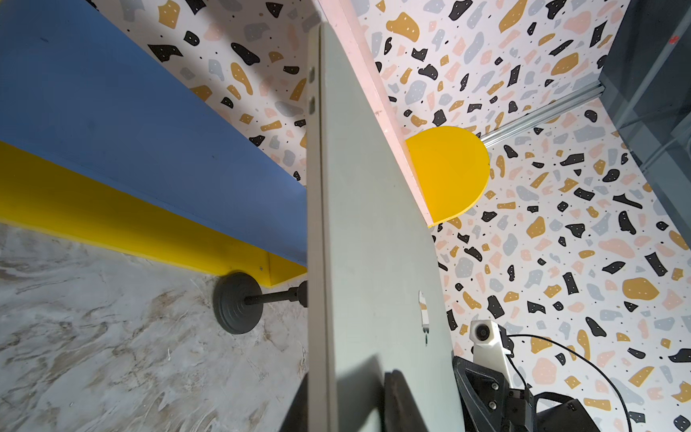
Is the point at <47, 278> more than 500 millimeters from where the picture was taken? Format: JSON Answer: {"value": false}
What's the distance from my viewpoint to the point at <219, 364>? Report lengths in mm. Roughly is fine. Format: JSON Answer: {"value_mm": 451}
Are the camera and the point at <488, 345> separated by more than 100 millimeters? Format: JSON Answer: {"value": true}
